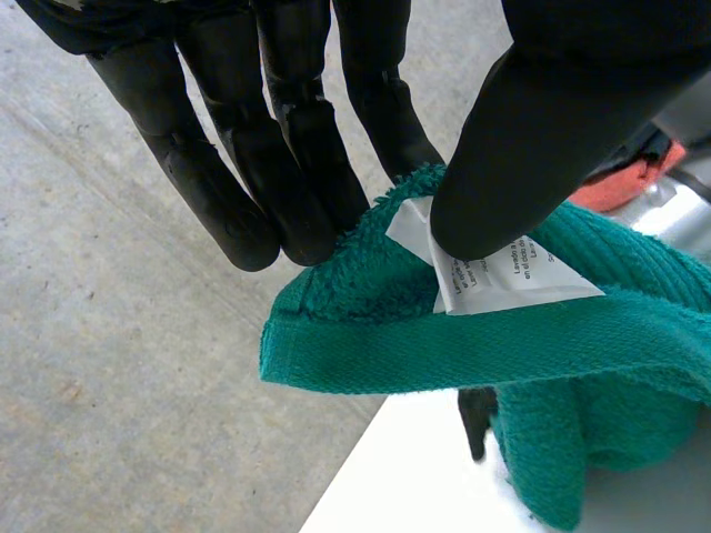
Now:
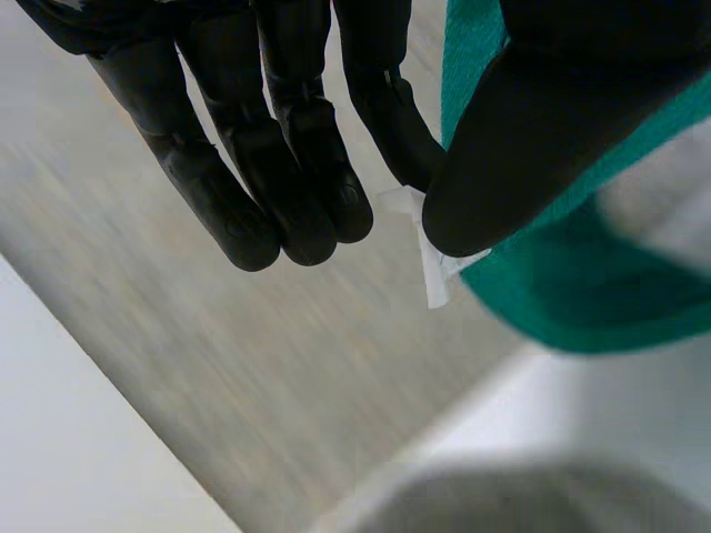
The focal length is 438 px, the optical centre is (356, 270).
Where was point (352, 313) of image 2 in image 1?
[181, 508]
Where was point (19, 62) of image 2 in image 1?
out of view
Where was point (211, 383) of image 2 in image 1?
out of view
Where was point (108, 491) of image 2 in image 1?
out of view
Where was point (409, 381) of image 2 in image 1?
out of view
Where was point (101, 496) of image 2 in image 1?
out of view
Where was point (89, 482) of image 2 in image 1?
out of view
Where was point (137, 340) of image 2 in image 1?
out of view
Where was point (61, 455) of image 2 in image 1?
out of view
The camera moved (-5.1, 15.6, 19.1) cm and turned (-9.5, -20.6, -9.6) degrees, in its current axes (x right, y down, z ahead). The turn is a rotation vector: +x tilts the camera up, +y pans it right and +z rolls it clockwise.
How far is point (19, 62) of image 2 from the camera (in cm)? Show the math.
Match in image 1: out of view, so can't triangulate
Depth by eye ≈ 51.7 cm
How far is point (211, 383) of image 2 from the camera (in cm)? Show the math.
Match in image 1: out of view, so can't triangulate
Depth by eye ≈ 54.7 cm
